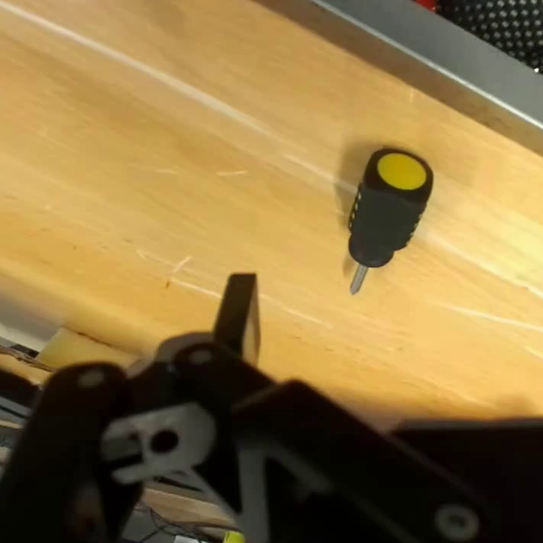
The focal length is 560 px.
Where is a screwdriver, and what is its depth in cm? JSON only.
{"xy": [386, 214], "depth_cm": 24.1}
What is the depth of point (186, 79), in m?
0.25
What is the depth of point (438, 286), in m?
0.32
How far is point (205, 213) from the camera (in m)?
0.32
